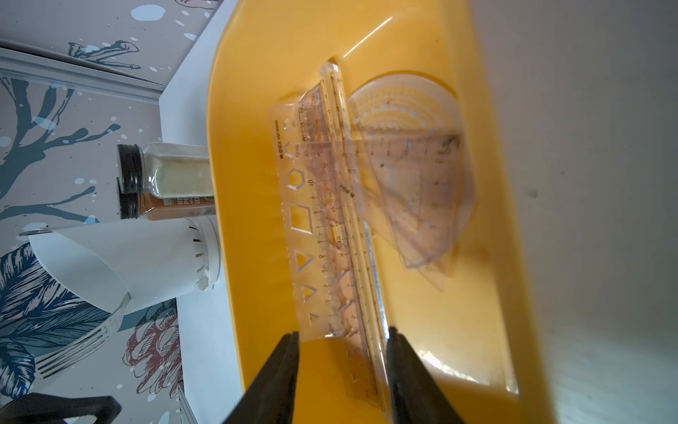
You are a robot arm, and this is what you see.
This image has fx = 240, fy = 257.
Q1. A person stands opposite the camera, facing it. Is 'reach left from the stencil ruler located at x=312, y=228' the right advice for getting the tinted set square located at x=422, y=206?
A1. yes

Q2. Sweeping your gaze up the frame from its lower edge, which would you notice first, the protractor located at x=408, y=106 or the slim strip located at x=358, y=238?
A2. the slim strip

